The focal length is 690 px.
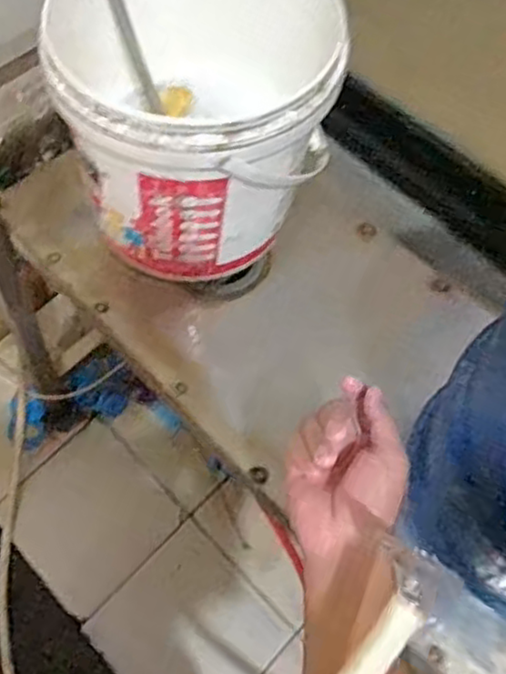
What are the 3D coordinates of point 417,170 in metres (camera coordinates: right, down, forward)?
(0.207, -0.213, 0.883)

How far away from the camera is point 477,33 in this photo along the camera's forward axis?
0.763 metres

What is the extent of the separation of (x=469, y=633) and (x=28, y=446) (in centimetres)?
99.2

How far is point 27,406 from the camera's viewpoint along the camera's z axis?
57.03 inches

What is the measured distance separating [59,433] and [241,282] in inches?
29.40

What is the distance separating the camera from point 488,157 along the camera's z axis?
834 millimetres

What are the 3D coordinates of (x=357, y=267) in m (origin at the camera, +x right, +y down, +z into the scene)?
(0.139, -0.096, 0.950)

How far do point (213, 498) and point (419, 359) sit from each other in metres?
0.633

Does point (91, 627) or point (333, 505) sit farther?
point (91, 627)

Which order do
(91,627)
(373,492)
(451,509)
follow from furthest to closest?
(91,627) → (451,509) → (373,492)

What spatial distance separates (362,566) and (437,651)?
1.012 ft

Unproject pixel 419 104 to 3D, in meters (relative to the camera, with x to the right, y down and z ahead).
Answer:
(0.206, -0.291, 0.856)

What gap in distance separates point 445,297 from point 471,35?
1.048ft

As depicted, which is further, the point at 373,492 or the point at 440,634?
the point at 440,634

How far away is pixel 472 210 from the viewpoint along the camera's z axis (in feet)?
2.847

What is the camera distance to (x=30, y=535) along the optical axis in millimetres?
1423

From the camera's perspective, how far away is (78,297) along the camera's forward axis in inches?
33.25

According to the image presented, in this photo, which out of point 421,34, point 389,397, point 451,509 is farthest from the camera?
point 389,397

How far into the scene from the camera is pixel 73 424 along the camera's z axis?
4.800 feet

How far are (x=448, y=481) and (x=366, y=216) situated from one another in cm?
37.0

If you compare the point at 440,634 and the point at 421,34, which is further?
the point at 421,34

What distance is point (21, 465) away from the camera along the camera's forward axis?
1446mm

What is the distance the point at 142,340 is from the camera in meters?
0.846
